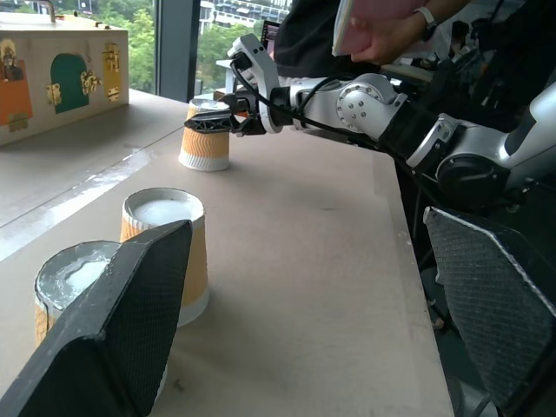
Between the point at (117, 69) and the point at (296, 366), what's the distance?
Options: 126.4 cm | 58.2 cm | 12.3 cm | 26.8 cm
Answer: 58.2 cm
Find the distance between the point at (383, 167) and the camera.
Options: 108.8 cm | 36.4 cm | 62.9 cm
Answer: 62.9 cm
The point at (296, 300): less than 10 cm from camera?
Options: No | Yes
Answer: No
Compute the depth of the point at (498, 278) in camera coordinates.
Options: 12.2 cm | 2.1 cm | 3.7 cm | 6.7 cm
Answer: 6.7 cm
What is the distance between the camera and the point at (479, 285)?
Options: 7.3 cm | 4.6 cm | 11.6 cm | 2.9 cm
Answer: 7.3 cm
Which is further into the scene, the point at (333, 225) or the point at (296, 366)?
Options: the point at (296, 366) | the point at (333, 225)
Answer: the point at (333, 225)
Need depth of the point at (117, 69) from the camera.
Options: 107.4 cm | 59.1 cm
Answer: 59.1 cm
